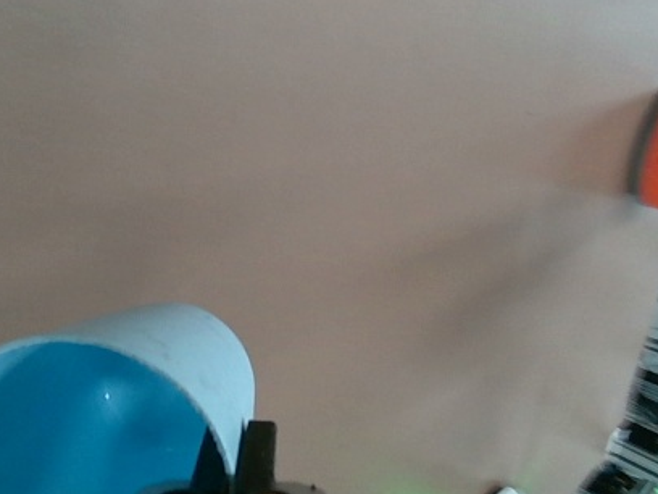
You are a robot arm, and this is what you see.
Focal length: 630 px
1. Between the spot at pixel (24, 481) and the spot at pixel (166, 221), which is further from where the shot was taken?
spot at pixel (166, 221)
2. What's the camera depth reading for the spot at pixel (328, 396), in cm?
51.0
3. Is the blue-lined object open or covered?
open
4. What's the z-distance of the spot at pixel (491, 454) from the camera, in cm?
84.3
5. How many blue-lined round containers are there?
There is one.
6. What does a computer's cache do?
keeps frequently used data quickly accessible
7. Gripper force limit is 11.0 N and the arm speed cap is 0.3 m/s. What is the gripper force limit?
11.0 N
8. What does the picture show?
A blurry view of a plain beige surface, with a blue-lined round object by black gripper parts at the lower left, and a partly visible red object with a dark edge and a black-and-white striped item at the right.
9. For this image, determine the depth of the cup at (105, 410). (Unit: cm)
19.8
